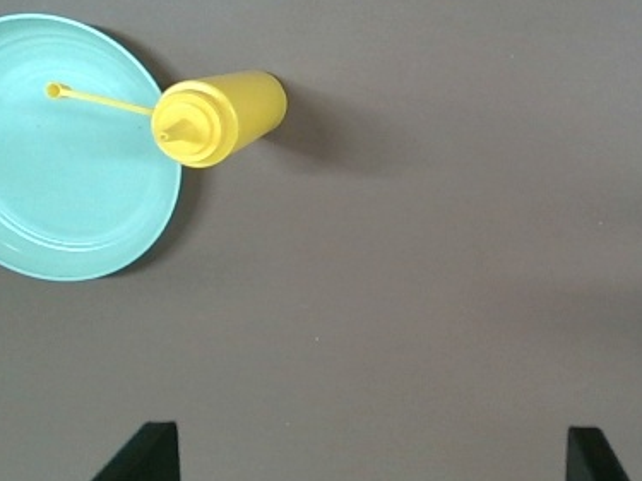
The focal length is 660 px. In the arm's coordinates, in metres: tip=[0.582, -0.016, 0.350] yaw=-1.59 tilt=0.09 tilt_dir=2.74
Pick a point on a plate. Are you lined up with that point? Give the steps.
Plate: at (59, 189)
Spot straight below the gripper: (418, 187)
Offset right in the image ~ -0.275 m
Offset up in the image ~ 0.003 m
Image right, in the arm's axes = (cos(yaw), sin(yaw)) = (cos(-1.59), sin(-1.59)) = (-0.019, -1.000)
Image up, in the arm's axes = (-sin(yaw), cos(yaw)) = (1.000, -0.019)
Move = offset right * image right + offset up * image up = -0.275 * (-0.019, -1.000) + 0.003 * (1.000, -0.019) = (0.008, 0.275) m
Goal = tip + move = (0.582, -0.016) + (0.008, 0.275) = (0.590, 0.259) m
Distance to move = sqrt(0.008**2 + 0.275**2) = 0.275 m
Lined up (within 0.02 m)? 0.275 >= 0.02, so no
